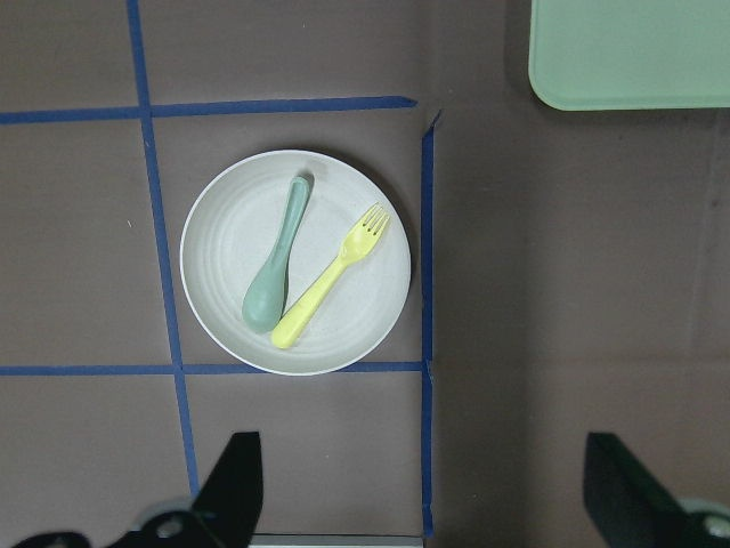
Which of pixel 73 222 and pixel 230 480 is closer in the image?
pixel 230 480

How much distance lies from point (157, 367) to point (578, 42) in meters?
0.470

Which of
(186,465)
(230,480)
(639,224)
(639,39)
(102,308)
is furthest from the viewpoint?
(186,465)

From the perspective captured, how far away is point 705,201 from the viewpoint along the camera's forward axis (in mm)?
455

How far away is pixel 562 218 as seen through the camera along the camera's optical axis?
0.462 m

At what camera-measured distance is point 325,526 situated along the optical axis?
0.549 meters

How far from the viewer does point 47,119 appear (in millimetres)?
452

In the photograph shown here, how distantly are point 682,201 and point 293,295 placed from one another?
34.8cm

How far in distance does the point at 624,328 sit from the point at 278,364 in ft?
1.041

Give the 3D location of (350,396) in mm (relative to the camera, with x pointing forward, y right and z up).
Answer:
(514, -22, -119)

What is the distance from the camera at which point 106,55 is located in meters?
0.437

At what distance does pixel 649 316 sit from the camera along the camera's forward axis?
48.3 cm

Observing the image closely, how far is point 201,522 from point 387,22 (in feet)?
1.344

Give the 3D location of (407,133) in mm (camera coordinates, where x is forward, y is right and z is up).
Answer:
(448, 28, 117)

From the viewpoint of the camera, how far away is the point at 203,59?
43.6 centimetres

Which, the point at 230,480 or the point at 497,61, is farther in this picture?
the point at 497,61

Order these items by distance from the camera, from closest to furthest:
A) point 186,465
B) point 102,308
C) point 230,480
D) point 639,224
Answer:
point 230,480, point 639,224, point 102,308, point 186,465

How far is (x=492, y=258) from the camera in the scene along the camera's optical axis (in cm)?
47.4

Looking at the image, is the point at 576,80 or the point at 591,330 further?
the point at 591,330

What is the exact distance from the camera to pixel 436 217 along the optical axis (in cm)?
46.6

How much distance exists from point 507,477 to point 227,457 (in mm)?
464

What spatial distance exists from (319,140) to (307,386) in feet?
0.755

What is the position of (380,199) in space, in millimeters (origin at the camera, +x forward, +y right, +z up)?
(456, 5, 63)
